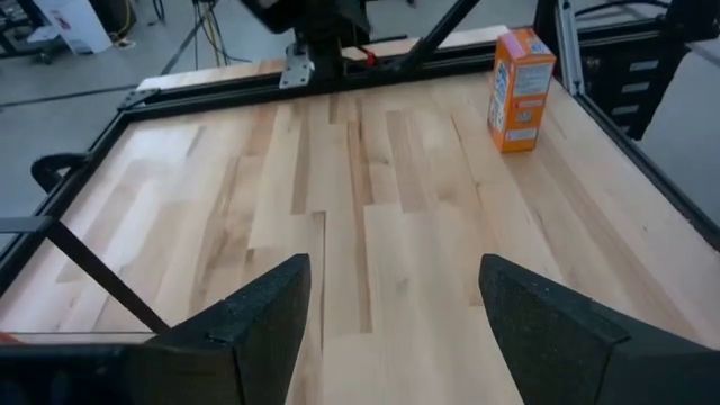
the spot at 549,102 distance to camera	0.528 metres
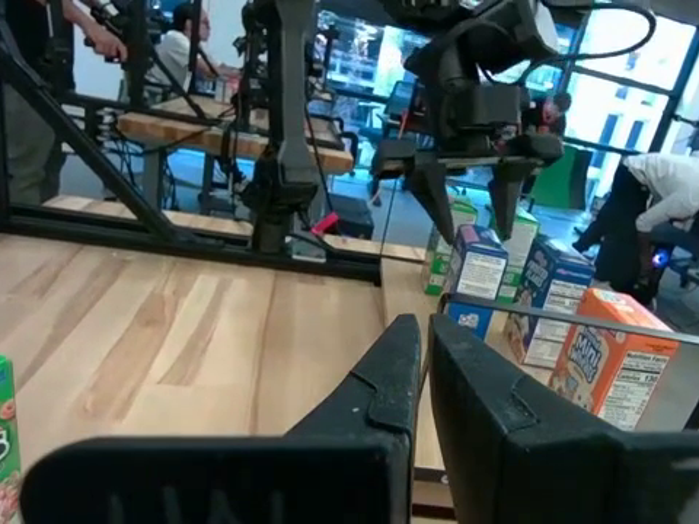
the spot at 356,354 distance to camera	0.542 metres
